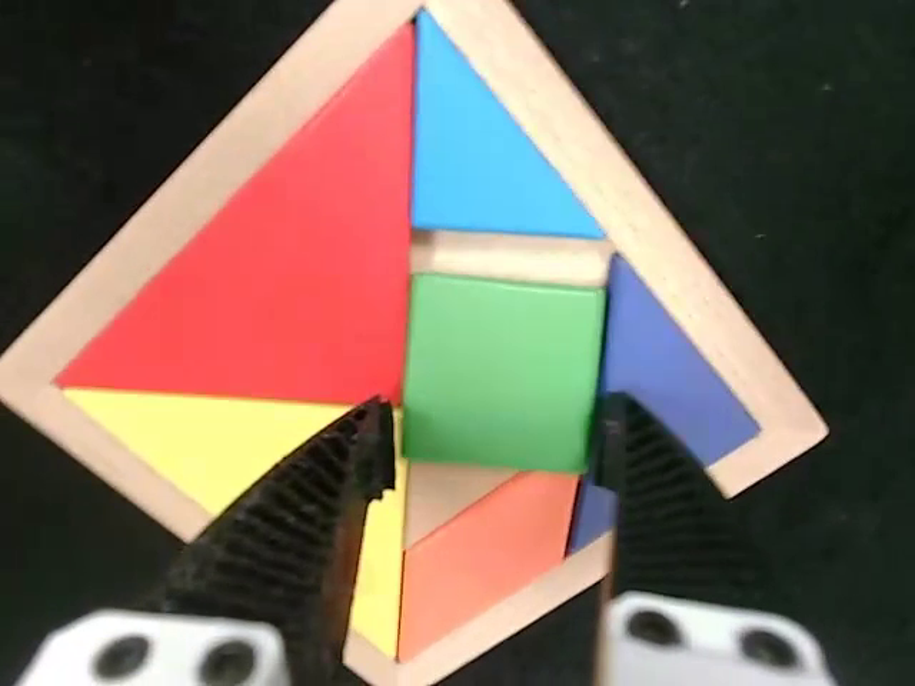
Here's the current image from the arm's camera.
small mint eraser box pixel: Not in frame.
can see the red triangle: YES.
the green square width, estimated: 1.5 in.
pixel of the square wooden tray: (127, 306)
